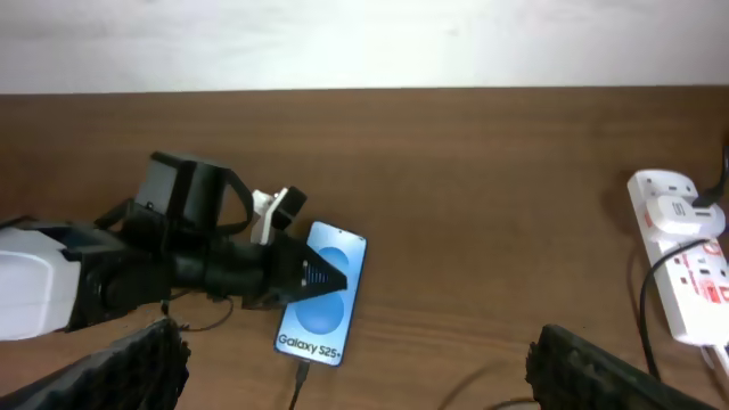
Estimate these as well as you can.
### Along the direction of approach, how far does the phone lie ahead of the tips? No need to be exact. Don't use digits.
Two hundred forty-nine millimetres.

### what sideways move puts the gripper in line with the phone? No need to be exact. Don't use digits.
Fifty-one millimetres left.

